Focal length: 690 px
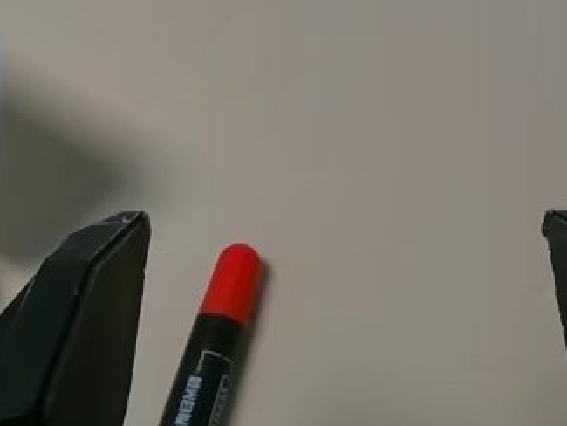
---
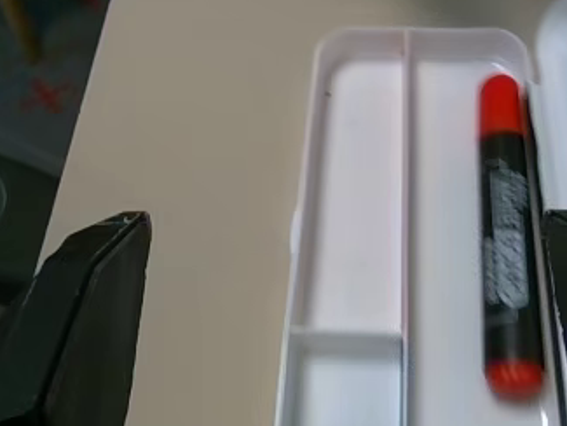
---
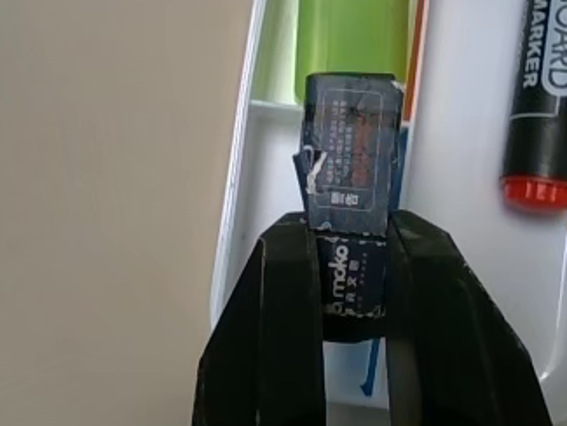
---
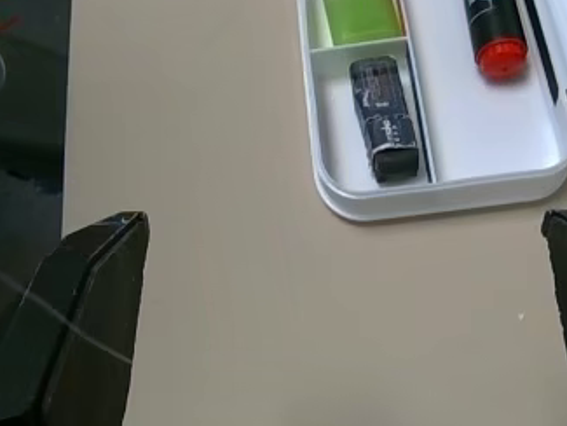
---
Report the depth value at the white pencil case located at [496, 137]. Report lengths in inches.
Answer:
9.2 inches
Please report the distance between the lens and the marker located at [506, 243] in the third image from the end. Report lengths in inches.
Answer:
8.7 inches
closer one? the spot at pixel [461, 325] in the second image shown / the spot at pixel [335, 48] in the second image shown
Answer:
The spot at pixel [461, 325] in the second image shown
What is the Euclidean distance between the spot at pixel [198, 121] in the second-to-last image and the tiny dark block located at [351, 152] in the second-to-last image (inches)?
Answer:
2.3 inches
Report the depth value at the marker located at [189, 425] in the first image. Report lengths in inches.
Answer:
8.6 inches
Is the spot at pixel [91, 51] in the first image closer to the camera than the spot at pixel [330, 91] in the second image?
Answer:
No
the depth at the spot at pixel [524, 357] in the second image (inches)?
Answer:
8.0 inches
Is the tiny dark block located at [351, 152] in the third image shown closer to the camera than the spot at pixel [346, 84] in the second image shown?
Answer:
Yes
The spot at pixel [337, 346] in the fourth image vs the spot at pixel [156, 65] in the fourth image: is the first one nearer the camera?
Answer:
Yes
